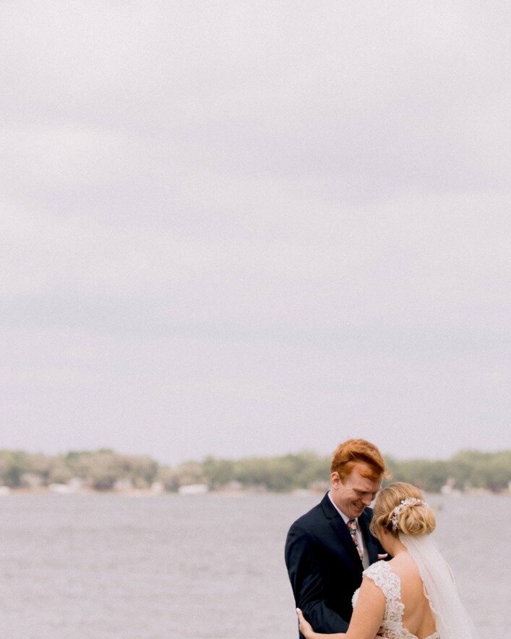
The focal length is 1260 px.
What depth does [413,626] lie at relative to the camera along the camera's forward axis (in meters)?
6.61

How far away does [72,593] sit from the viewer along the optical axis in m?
50.7

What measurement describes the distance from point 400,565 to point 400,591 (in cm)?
13

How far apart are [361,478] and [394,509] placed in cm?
26

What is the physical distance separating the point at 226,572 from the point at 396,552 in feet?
185

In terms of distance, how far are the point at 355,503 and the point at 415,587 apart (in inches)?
21.7

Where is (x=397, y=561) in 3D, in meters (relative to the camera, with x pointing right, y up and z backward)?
(0.74, -1.26, -6.51)

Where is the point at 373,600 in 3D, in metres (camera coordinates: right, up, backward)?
(0.61, -1.45, -6.43)

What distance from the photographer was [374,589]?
21.1 ft

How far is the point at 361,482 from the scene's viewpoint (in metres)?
6.62

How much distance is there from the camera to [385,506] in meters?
6.51

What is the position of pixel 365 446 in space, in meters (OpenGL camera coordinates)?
(0.58, -0.67, -6.58)

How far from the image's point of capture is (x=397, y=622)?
258 inches

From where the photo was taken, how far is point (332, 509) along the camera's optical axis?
270 inches

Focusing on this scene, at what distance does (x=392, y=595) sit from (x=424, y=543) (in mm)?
332

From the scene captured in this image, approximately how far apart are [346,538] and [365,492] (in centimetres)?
35

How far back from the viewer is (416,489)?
6658mm

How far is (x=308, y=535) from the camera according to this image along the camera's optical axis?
22.2 ft
